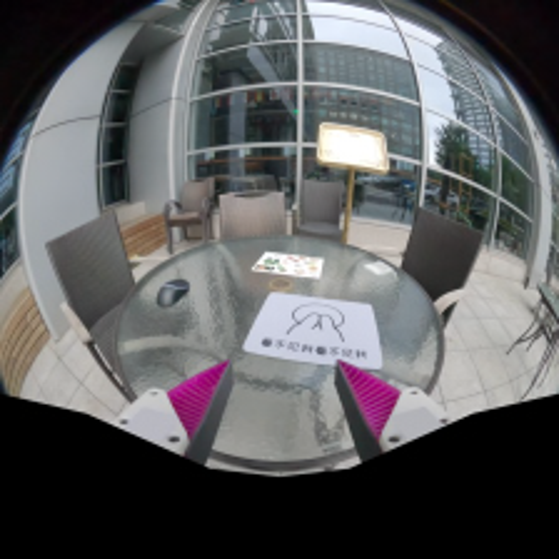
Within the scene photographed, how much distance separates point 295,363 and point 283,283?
0.29 meters

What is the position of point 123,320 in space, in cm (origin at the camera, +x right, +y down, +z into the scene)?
(-39.3, 10.5, 43.6)

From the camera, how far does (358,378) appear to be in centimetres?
12.3

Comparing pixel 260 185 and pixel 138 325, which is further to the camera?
pixel 260 185

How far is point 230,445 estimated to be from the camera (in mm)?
223

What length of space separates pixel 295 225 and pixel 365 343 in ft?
6.71

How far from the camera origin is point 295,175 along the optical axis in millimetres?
2870

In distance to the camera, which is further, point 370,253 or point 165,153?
point 165,153

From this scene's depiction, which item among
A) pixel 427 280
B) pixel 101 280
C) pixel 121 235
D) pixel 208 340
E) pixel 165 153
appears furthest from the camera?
pixel 165 153

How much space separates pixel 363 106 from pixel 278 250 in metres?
2.81

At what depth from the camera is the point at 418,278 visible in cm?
115.5

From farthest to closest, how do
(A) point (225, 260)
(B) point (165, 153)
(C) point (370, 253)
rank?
(B) point (165, 153) > (C) point (370, 253) > (A) point (225, 260)

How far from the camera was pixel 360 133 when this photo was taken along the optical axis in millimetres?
1068

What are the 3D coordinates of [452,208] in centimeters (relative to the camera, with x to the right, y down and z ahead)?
(265.9, -108.3, 240.5)

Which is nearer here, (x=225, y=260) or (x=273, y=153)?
(x=225, y=260)

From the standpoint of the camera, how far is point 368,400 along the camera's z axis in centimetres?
9.7

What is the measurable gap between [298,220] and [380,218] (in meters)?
1.40

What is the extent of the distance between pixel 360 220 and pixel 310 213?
33.42 inches

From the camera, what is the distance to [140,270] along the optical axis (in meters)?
2.37

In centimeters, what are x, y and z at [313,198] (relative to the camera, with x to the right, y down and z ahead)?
(40.9, -99.1, 255.0)

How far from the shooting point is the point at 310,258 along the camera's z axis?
2.547ft

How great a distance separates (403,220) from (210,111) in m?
3.47

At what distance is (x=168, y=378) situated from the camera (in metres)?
0.32
